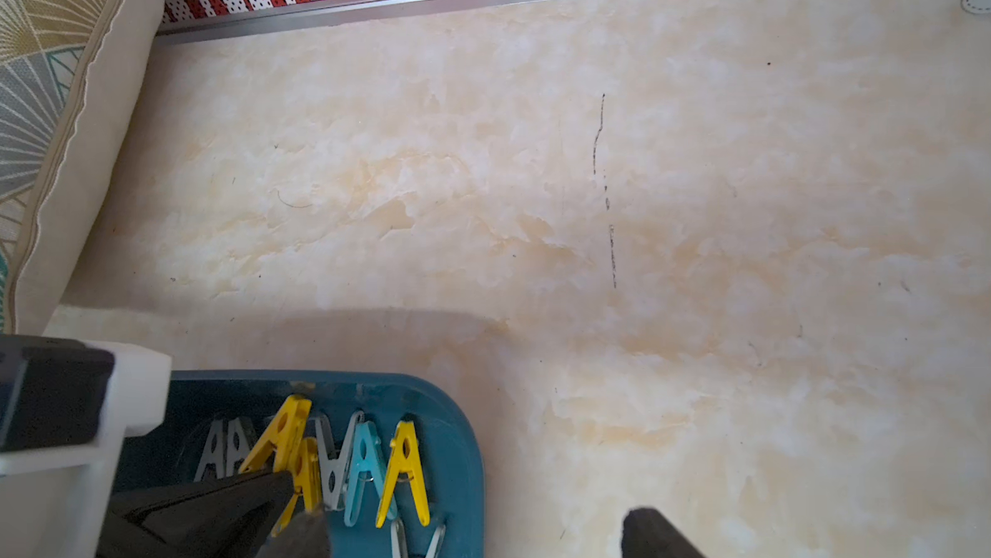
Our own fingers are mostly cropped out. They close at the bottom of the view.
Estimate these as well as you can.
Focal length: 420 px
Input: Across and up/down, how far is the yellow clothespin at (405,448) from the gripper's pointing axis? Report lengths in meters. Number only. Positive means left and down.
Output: [+0.04, +0.10]
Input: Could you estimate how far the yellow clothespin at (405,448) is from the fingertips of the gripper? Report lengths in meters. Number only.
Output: 0.17
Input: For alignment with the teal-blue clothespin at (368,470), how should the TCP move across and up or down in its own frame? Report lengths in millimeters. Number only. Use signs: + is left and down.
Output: [+63, +113]
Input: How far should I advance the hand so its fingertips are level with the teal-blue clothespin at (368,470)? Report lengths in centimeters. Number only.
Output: 13
